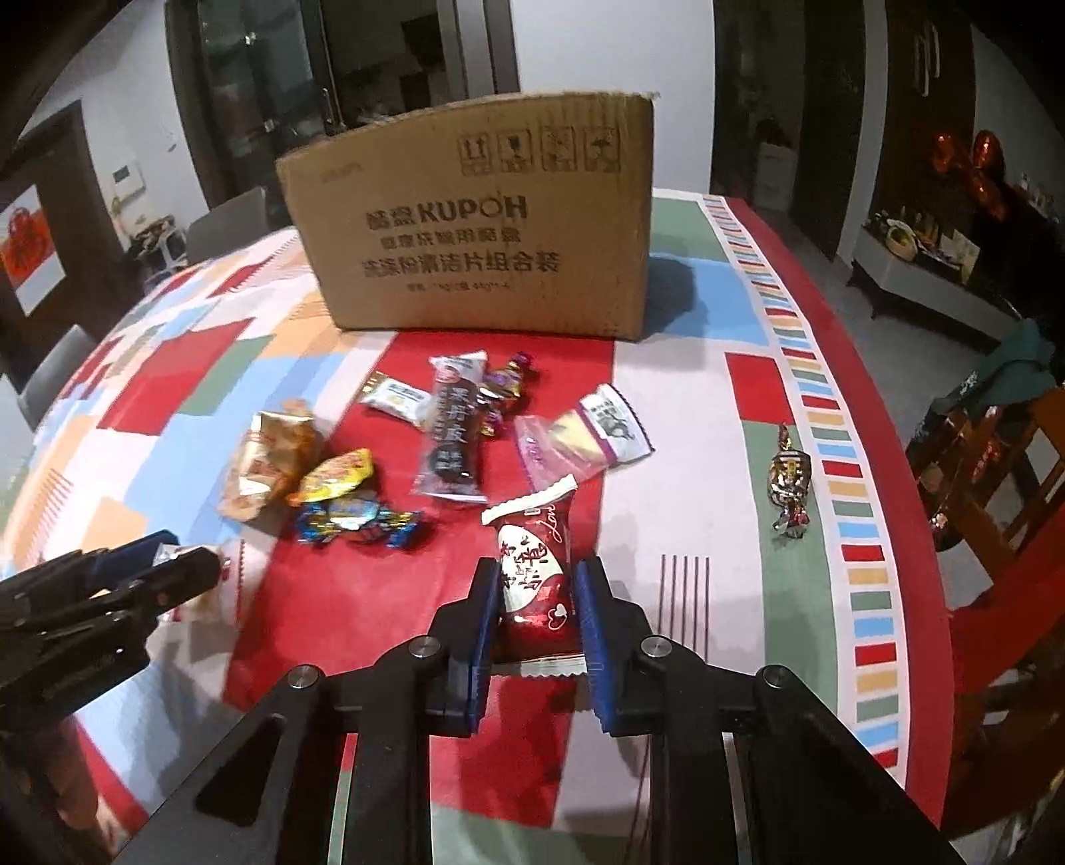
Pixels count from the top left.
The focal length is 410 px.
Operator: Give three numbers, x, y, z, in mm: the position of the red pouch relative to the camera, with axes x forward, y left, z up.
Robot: [103, 0, -45]
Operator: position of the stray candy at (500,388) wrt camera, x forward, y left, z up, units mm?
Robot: [207, 19, 35]
